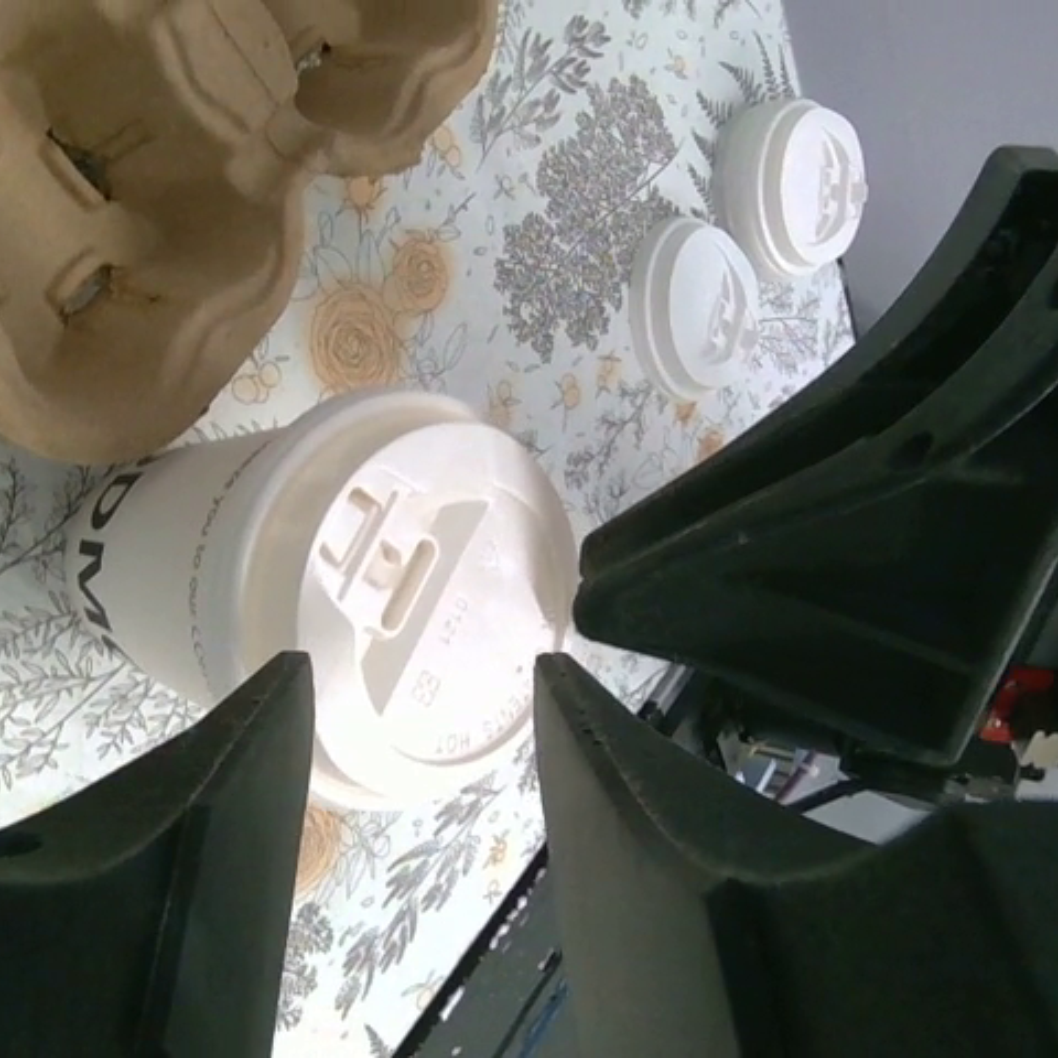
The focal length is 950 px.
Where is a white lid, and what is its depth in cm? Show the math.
Location: (693, 276)
Edges: (695, 221), (695, 400)
Size in the image = 400 − 221 = 179 px
Real size ≈ 8.4 cm
Distance from the camera = focal length × real size / size in the image = 950 × 8.4 / 179 = 44.6 cm
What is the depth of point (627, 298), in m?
0.44
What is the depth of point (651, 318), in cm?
44.1
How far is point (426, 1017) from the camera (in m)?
0.38
